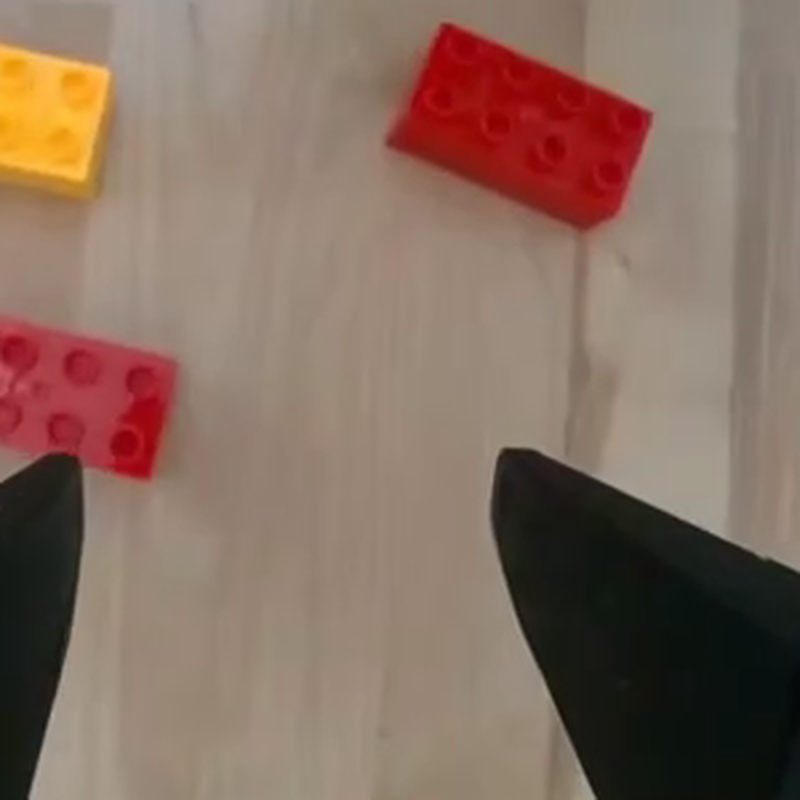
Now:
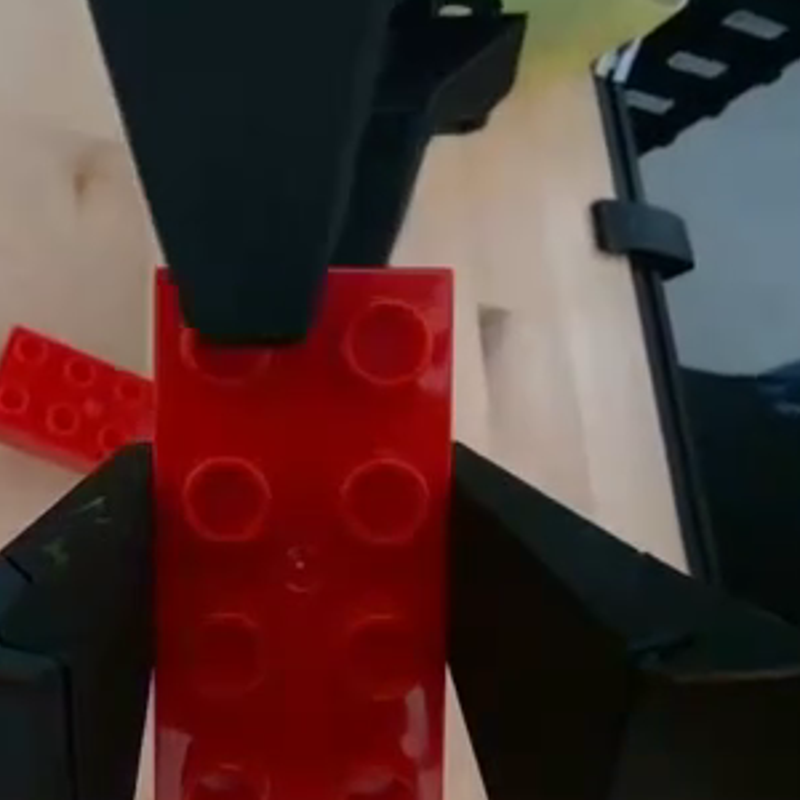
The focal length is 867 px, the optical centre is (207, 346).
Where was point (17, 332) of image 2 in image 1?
[446, 30]
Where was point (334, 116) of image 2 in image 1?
moved
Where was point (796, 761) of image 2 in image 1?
on the gripper
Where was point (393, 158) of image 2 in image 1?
moved
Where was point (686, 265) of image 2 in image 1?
out of view
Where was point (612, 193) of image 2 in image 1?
out of view
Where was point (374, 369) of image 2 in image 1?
moved
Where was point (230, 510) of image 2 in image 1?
moved
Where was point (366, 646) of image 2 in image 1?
moved
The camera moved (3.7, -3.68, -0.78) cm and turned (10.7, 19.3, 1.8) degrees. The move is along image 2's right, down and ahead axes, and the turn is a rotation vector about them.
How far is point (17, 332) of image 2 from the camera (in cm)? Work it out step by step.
Same point in image 1: (446, 30)
Lens distortion: small
With the camera's turn undone = (446, 30) rotated by (-10.7, -19.3, -1.8) degrees = (136, 209)
Disparity in y = 209 - 332 = -123 px
Pixels from centre = 209 - 346 = -137 px
Depth = (focal length × move down - pixels from centre × move ahead) / disparity = (867 × (-3.68) - (-137) × (-0.78)) / (-123) = (-3190.56 - 106.86) / (-123) = -3297.42 / (-123) = 26.8 cm
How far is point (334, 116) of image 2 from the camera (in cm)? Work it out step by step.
Same point in image 1: it moved, so can't triangulate
Depth by eye ≈ 7.7 cm
